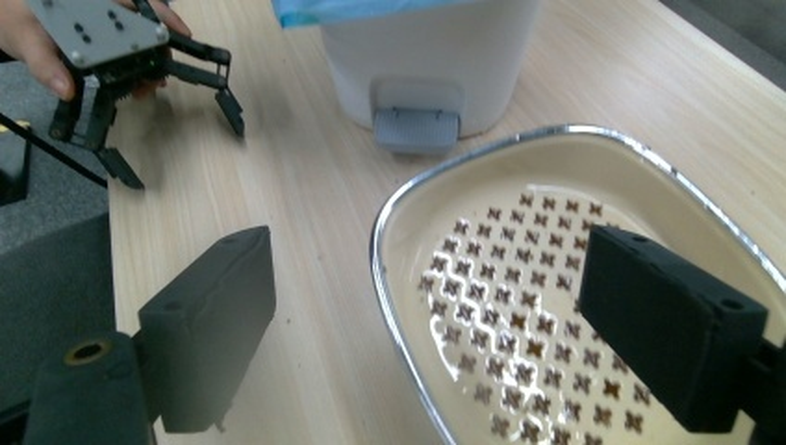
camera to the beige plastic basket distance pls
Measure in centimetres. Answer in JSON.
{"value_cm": 19}
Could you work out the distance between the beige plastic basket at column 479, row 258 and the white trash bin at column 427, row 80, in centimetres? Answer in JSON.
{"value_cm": 17}
